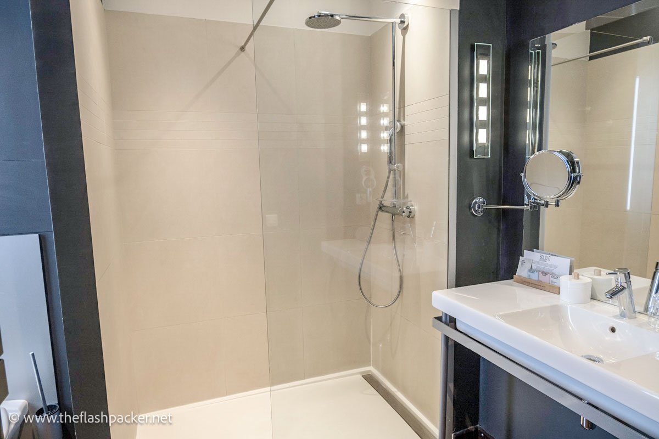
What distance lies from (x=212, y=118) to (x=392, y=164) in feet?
4.12

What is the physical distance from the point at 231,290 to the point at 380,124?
57.4 inches

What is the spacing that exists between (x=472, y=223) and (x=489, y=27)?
0.87 meters

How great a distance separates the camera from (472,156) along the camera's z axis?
5.85ft

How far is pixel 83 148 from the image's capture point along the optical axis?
1347 millimetres

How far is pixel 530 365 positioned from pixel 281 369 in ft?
3.54

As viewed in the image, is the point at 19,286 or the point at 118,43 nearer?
the point at 19,286

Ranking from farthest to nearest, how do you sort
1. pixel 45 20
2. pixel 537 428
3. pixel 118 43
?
pixel 118 43 > pixel 537 428 > pixel 45 20

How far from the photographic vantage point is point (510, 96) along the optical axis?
178cm

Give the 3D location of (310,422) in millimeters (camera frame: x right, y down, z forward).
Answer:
(-87, 927, 1804)

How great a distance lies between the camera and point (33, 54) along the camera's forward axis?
1291 mm

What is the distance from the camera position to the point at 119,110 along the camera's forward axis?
2213 mm

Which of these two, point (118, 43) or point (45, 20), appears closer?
point (45, 20)

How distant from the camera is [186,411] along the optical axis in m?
2.44

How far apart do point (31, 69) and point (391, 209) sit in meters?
1.40

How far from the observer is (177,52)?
228cm

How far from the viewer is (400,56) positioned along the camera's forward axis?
1645 millimetres

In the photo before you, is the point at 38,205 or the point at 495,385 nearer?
the point at 38,205

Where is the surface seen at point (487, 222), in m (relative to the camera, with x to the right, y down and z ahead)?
(0.74, 0.01, 1.86)

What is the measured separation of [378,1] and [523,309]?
1.32 metres

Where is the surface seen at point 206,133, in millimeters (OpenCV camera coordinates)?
(-743, -518, 2381)

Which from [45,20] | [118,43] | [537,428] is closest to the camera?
[45,20]

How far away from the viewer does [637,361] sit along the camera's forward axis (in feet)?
3.51
